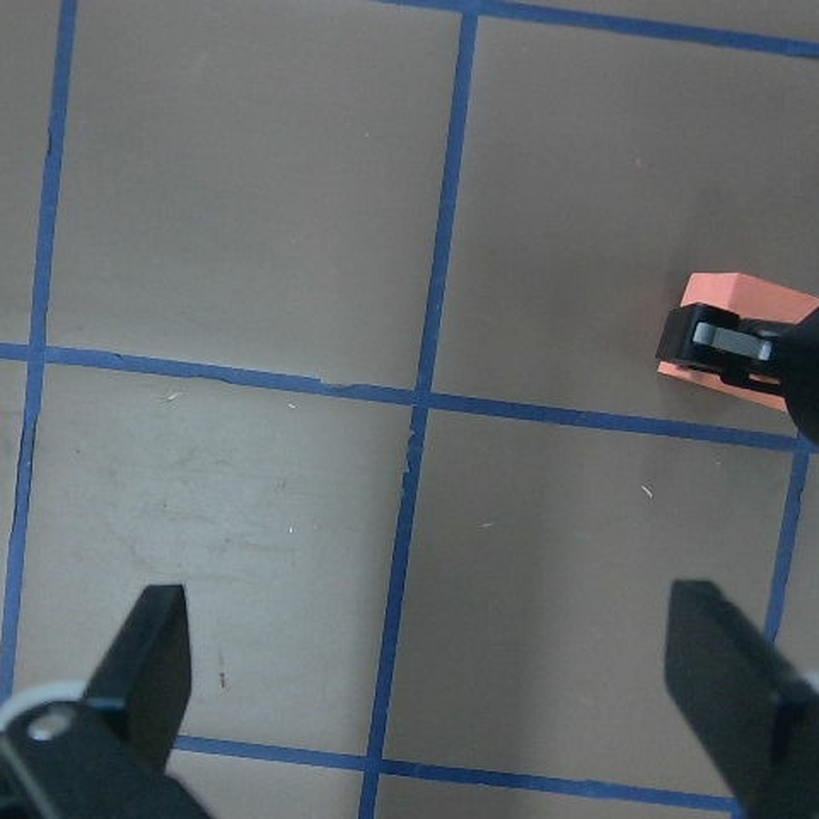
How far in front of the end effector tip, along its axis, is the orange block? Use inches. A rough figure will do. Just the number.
11
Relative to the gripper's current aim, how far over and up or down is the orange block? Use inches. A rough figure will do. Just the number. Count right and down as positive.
(7, -2)
